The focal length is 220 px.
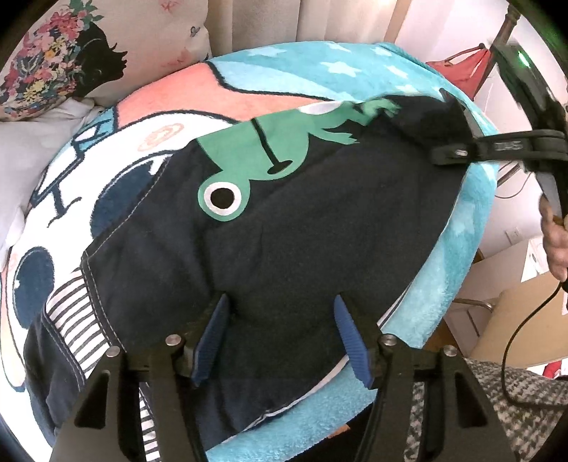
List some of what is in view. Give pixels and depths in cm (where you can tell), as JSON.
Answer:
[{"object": "floral pillow", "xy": [59, 60]}, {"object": "red bag", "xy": [462, 71]}, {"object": "white pillow", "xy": [20, 160]}, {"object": "turquoise cartoon blanket", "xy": [465, 228], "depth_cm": 15.9}]

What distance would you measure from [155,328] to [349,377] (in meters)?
0.114

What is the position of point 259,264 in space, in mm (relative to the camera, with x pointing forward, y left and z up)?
(120, 14, -19)

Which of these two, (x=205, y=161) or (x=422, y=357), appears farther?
(x=205, y=161)

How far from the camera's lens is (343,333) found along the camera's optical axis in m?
0.094

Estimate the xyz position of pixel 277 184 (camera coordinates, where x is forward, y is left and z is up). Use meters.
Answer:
(0.141, 0.004, 0.030)

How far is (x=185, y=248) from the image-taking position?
0.374 feet

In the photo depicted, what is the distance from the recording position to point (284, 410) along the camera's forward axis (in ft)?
0.310

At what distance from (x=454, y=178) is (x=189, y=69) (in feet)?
1.104

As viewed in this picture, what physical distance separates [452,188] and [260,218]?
17.4 cm

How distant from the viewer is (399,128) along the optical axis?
0.170m

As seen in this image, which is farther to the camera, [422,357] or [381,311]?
[381,311]

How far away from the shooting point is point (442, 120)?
0.476ft

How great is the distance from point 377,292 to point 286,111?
0.148 metres

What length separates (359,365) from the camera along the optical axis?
6.8 centimetres

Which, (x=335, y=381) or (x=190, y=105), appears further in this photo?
(x=190, y=105)

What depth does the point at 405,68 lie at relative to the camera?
1.029ft

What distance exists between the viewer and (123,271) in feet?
0.331
